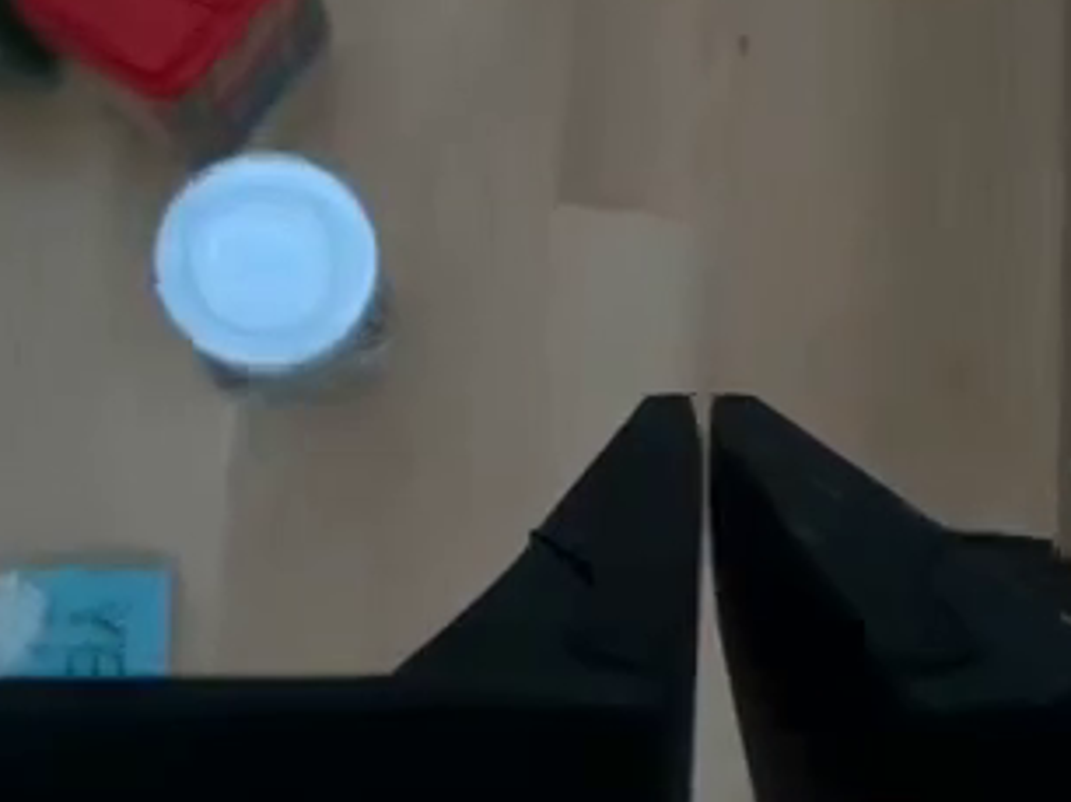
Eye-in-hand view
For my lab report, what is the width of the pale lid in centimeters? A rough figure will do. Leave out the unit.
4
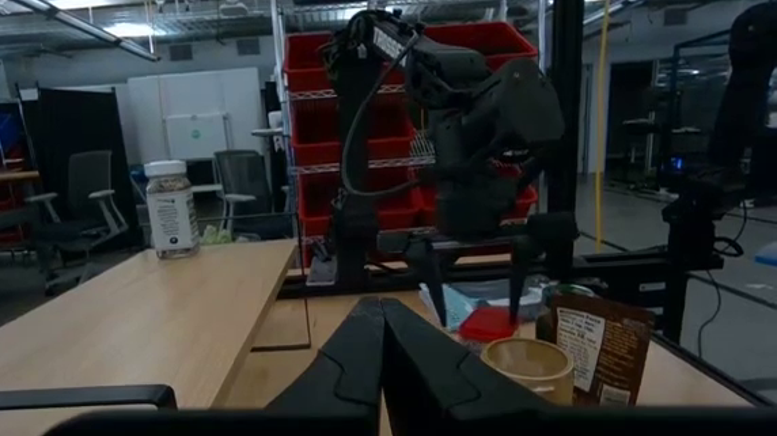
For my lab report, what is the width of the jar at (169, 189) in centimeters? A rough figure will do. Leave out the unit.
4
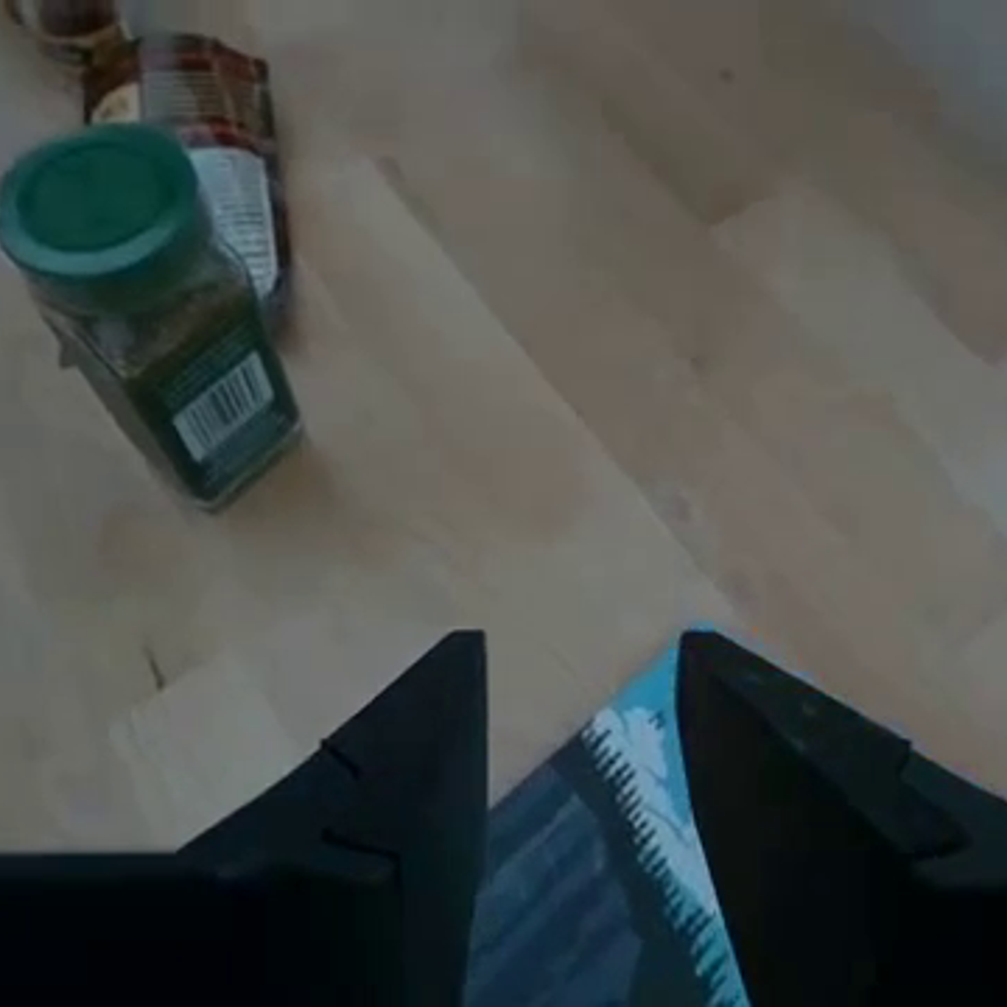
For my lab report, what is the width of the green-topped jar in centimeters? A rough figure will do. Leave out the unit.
5
